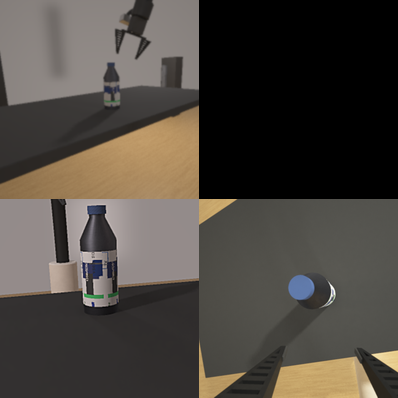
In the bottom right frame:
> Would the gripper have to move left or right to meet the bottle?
Left
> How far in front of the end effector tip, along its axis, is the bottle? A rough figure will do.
Approx. 34 millimeters
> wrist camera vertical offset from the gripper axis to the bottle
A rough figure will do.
55 millimeters up
